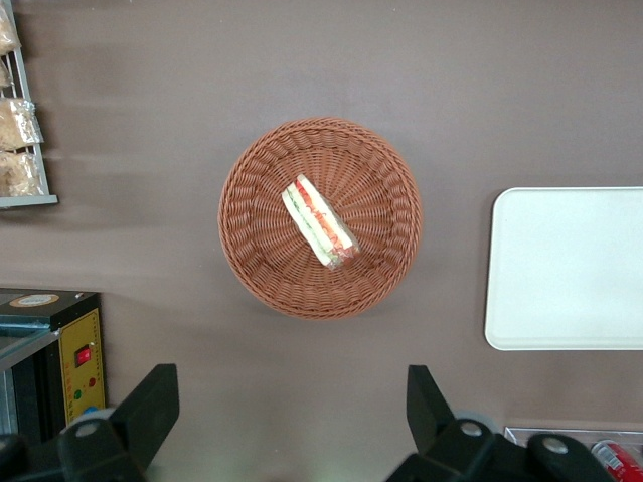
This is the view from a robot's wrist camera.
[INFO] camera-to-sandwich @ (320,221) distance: 526 mm
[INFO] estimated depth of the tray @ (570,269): 614 mm
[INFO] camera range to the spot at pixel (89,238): 633 mm
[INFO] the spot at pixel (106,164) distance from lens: 613 mm
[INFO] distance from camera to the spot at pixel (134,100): 596 mm
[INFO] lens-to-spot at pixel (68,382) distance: 569 mm
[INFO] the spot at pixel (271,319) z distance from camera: 646 mm
